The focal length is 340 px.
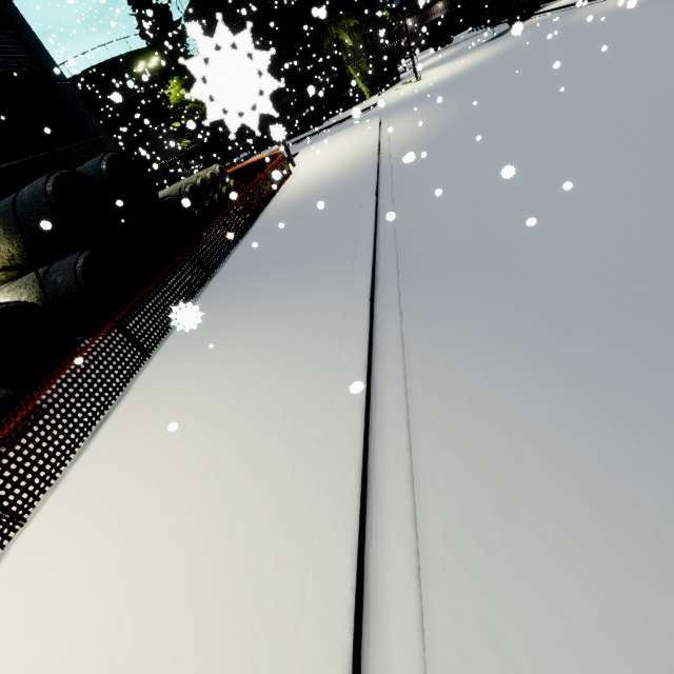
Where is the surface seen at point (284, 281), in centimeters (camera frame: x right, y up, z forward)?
(-105, 111, 677)

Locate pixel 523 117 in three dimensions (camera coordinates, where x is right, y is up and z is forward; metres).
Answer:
(5.42, 6.36, 9.77)

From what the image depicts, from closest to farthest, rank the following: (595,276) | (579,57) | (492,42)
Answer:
(595,276), (579,57), (492,42)

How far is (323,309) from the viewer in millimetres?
5297

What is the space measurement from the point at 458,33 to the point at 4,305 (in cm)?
8911

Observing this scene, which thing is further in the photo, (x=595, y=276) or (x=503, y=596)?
(x=595, y=276)

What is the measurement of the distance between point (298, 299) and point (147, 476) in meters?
3.39

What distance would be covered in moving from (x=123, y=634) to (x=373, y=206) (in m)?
8.05

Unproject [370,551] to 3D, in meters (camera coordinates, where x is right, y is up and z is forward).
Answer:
(0.26, -1.66, 2.60)

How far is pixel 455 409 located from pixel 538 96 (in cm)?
1250

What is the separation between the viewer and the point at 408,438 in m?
3.24

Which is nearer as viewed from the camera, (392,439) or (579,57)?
(392,439)

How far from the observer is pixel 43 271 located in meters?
8.97

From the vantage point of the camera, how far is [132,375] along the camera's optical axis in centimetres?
606

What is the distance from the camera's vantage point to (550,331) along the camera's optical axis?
11.9ft

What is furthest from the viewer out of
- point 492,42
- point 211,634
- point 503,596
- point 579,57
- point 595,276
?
point 492,42

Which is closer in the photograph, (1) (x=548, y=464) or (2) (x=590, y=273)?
(1) (x=548, y=464)

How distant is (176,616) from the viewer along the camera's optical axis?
261cm

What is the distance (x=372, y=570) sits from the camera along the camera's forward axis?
2502mm

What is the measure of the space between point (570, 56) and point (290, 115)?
976 inches

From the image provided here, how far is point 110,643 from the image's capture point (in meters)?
2.65

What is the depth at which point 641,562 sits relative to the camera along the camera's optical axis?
80.8 inches

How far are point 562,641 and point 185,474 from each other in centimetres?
348
